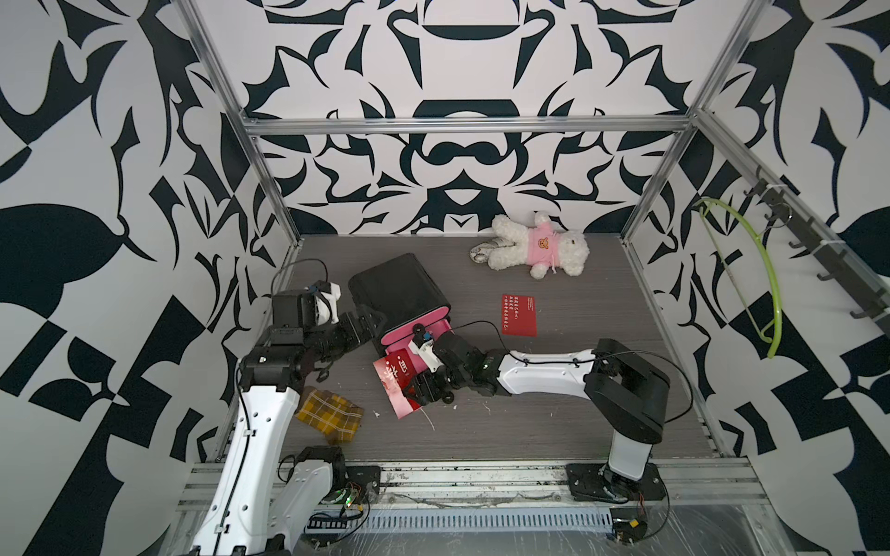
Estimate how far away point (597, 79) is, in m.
0.873
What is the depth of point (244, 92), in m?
0.887
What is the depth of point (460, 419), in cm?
85.0
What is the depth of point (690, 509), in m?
0.731
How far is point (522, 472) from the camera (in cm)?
78.0
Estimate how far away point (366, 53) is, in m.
0.816
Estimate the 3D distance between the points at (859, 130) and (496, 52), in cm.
67.0
